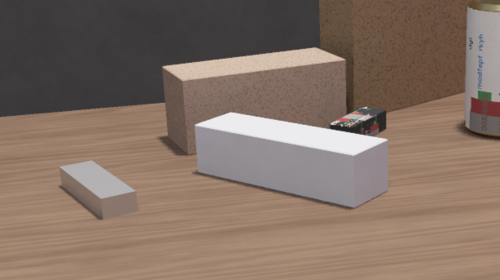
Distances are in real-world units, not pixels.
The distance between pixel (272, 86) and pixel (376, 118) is 94 millimetres.
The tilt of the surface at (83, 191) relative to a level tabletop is 89°.
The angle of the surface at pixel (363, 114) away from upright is 89°.
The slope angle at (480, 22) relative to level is 90°.
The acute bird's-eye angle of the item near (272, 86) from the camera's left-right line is 20°.
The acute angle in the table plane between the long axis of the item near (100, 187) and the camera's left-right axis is 61°.
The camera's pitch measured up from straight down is 74°.
